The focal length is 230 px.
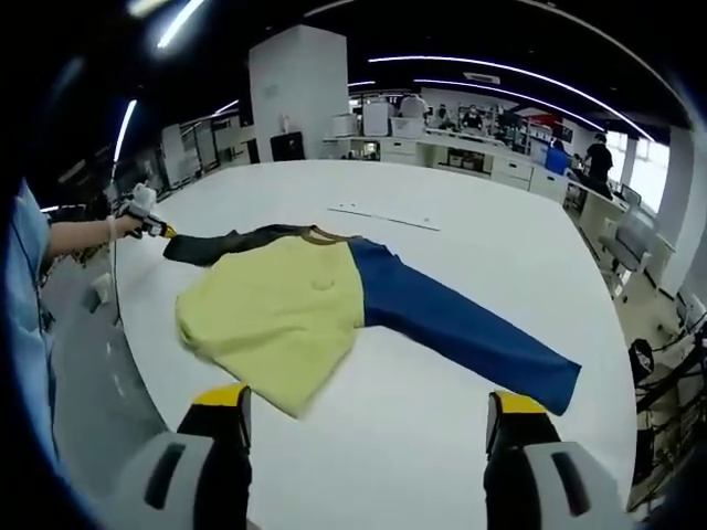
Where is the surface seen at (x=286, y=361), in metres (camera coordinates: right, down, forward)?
(-0.092, 0.092, 0.251)

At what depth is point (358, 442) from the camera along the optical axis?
0.19 metres

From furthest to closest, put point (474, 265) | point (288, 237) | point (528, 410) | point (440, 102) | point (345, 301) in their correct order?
point (440, 102)
point (288, 237)
point (474, 265)
point (345, 301)
point (528, 410)

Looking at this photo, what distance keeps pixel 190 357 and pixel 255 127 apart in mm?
3537

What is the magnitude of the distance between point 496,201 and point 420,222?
0.34 metres

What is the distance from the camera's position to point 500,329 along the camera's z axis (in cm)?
26.8

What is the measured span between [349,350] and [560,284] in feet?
1.30

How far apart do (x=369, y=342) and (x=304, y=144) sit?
116.03 inches

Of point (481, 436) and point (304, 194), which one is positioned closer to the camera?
point (481, 436)

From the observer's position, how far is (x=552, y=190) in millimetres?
1555

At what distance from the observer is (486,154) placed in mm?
1763

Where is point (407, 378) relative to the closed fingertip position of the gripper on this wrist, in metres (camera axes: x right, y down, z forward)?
(0.034, 0.050, 0.113)

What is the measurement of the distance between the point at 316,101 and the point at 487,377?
3.36 metres

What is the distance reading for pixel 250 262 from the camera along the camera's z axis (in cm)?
40.8

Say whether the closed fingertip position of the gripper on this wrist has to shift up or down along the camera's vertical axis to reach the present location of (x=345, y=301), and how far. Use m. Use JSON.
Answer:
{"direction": "up", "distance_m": 0.029}

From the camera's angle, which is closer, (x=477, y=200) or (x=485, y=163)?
(x=477, y=200)

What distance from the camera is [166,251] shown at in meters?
0.48

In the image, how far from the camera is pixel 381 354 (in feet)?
0.87

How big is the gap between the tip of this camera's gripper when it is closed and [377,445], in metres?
0.12

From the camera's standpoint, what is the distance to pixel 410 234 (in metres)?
0.47

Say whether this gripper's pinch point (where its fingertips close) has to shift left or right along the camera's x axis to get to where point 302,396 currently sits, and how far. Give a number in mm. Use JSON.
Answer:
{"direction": "left", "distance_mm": 78}

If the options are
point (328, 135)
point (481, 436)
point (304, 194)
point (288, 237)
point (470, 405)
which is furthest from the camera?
point (328, 135)

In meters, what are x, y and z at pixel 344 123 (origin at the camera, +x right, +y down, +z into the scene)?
(-0.248, -1.839, 2.214)

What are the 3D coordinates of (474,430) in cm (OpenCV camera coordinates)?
(11.1, 15.0, 18.4)

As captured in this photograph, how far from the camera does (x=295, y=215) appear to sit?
57.1 centimetres

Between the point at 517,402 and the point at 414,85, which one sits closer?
the point at 517,402

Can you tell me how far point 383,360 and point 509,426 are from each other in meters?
0.20
